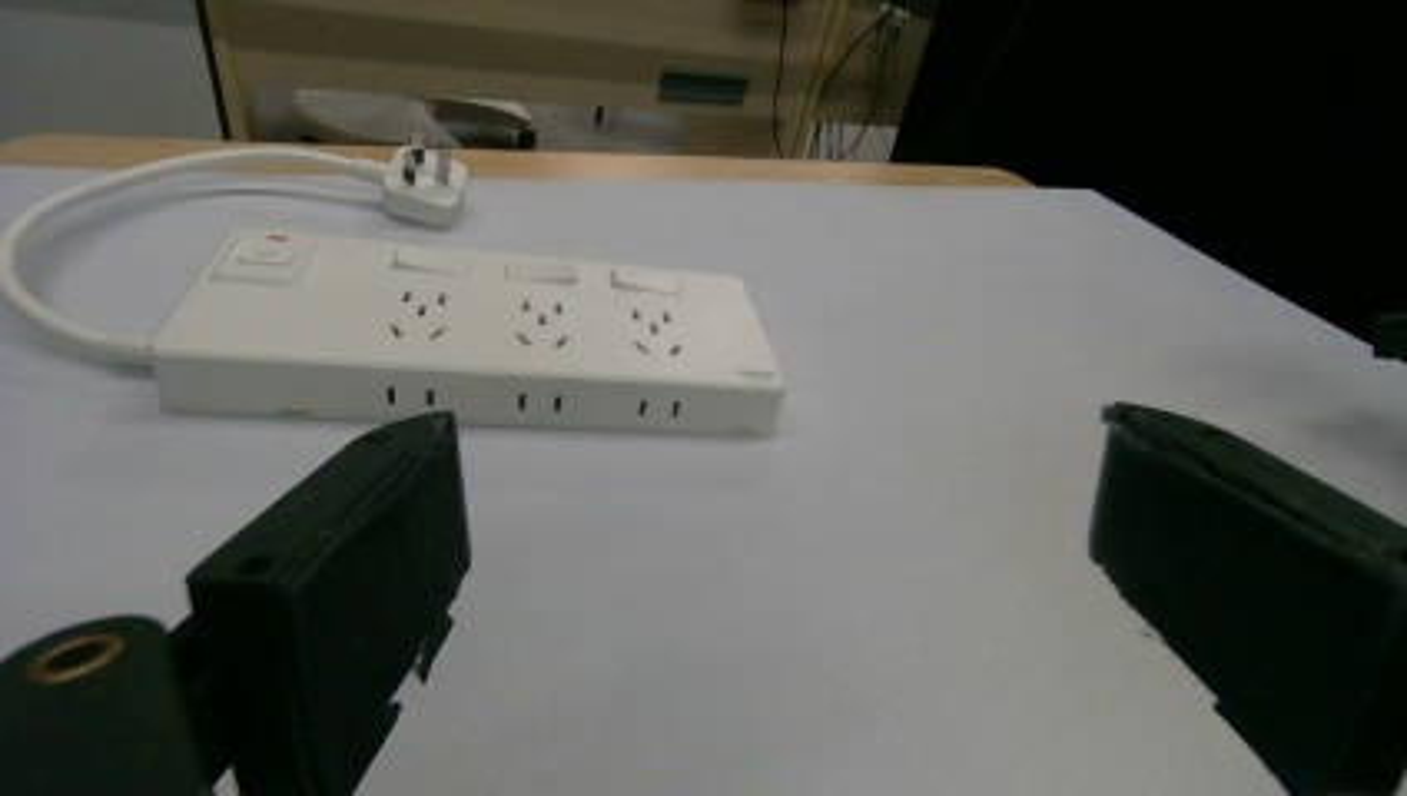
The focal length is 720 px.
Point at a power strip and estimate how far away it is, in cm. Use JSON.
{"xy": [323, 326], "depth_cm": 24.9}
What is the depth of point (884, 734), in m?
0.200
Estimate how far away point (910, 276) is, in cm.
44.5
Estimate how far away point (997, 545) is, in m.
0.270
